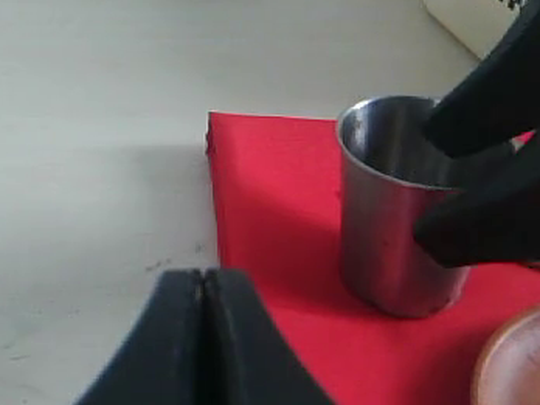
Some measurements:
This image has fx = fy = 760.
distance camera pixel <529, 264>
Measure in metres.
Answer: 0.402 m
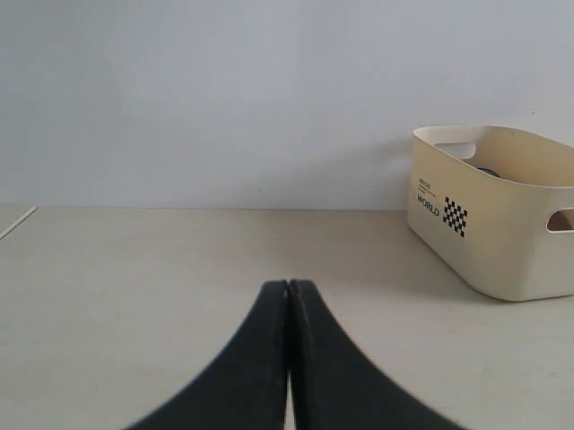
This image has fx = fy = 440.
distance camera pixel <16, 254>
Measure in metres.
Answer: 0.542 m
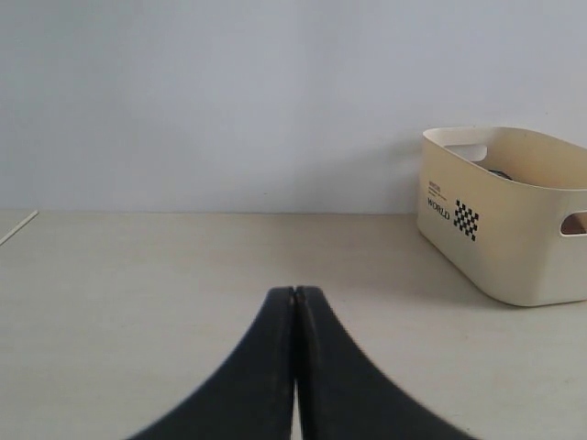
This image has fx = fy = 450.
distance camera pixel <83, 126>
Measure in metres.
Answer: 0.613 m
